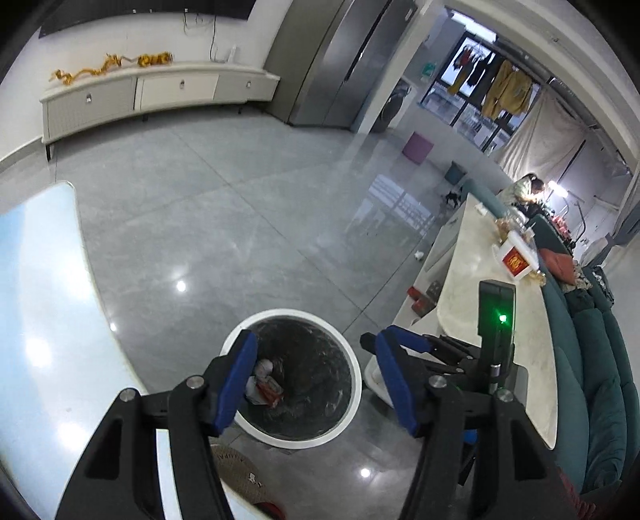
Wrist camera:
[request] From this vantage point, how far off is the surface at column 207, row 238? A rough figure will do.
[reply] Approx. 81 cm
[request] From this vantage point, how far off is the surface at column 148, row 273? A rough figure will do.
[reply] Approx. 63 cm
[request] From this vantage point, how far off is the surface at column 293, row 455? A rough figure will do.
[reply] Approx. 49 cm
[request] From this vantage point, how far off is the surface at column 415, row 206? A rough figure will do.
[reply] Approx. 179 cm
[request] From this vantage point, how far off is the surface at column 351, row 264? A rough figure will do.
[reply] Approx. 103 cm
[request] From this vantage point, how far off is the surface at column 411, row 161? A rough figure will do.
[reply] Approx. 279 cm
